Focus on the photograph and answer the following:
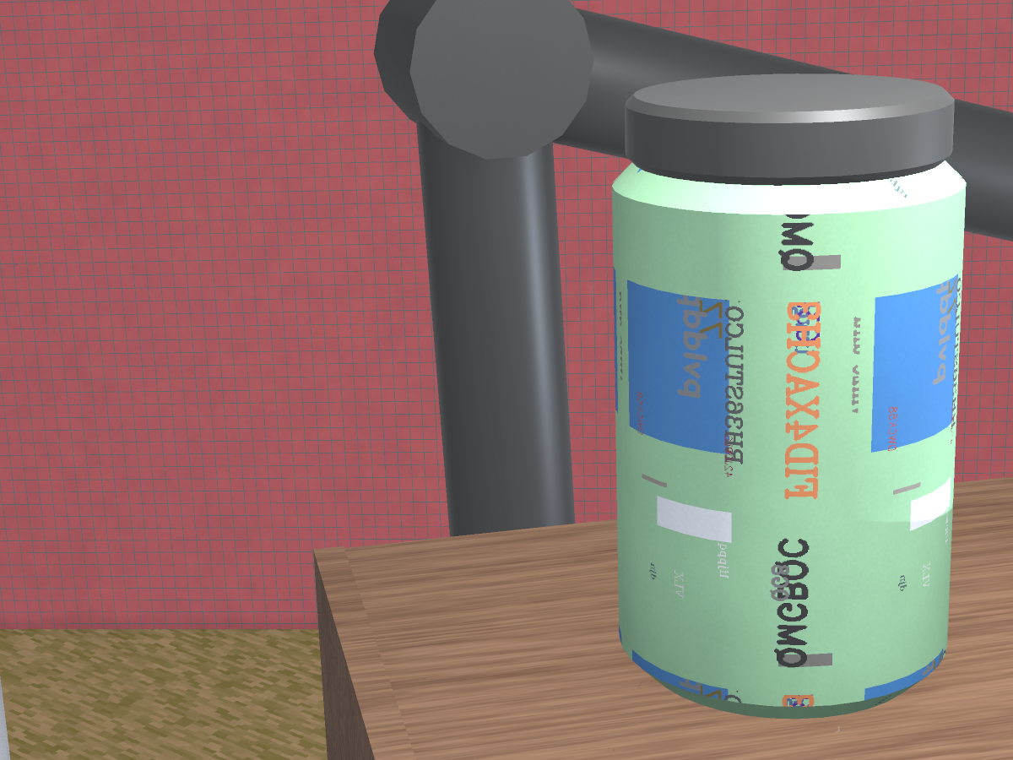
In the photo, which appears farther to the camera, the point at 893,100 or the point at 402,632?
the point at 402,632

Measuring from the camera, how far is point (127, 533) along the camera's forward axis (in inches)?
157.69

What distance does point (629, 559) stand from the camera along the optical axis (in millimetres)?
403

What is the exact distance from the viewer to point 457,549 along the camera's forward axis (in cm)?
49.6

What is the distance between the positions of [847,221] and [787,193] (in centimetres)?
1.3

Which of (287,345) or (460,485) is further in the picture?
(287,345)

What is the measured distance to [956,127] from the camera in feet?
2.16

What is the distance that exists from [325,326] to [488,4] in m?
3.27

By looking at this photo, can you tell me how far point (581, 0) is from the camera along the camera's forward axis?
3.60 metres

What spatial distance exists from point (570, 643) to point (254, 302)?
3.45 metres

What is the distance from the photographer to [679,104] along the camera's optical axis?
0.37m

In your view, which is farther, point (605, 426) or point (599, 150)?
point (605, 426)

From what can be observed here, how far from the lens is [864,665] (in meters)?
0.38

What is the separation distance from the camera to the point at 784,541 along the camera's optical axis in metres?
0.37

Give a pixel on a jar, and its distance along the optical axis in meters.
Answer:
(787,388), 0.364 meters

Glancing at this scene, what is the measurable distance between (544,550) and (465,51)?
0.615ft

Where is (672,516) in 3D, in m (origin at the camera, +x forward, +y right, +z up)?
(0.385, 0.036, -0.030)

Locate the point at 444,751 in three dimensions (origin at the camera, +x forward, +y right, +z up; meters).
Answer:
(0.382, -0.013, -0.081)
